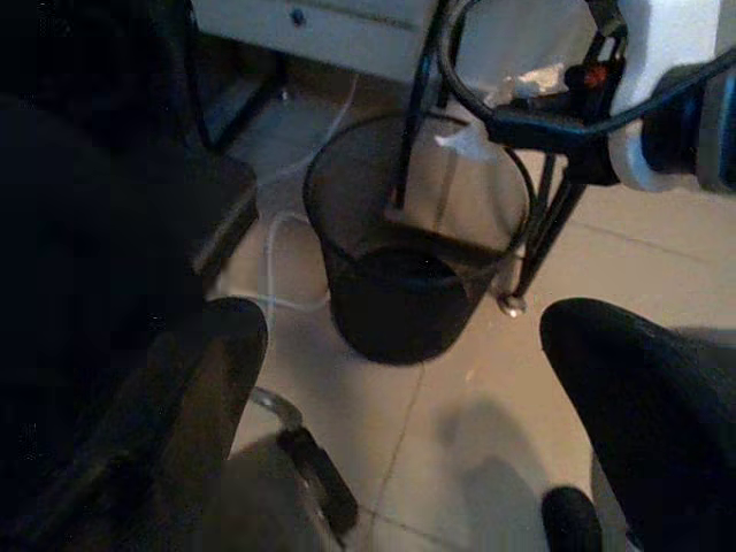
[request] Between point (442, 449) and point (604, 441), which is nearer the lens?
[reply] point (604, 441)
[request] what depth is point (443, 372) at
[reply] 28.3 in
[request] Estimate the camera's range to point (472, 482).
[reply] 25.1 in
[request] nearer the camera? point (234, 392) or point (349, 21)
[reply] point (234, 392)
